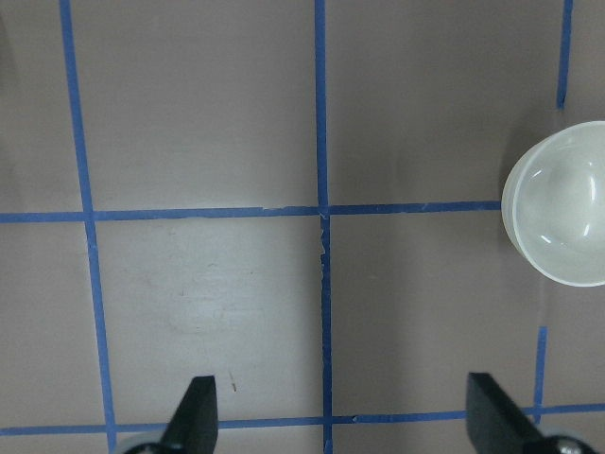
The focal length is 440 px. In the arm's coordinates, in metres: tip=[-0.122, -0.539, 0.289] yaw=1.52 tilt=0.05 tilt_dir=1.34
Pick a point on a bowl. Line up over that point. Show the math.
Bowl: pixel (553, 196)
Going straight down, the gripper lands at: (305, 248)
Error right in the image ≈ 0.263 m
Error up in the image ≈ 0.047 m
Image right, in the arm's axes = (cos(yaw), sin(yaw)) = (cos(1.52), sin(1.52)) = (0.051, 0.999)
Image up, in the arm's axes = (-sin(yaw), cos(yaw)) = (-0.999, 0.051)
Move = error right * image right + error up * image up = 0.263 * (0.051, 0.999) + 0.047 * (-0.999, 0.051) = (-0.034, 0.265) m
New position = tip + move = (-0.122, -0.539) + (-0.034, 0.265) = (-0.156, -0.274) m
Length of the move = sqrt((-0.034)^2 + 0.265^2) = 0.267 m
Lined up before the move (within 0.02 m)? 0.267 >= 0.02, so no
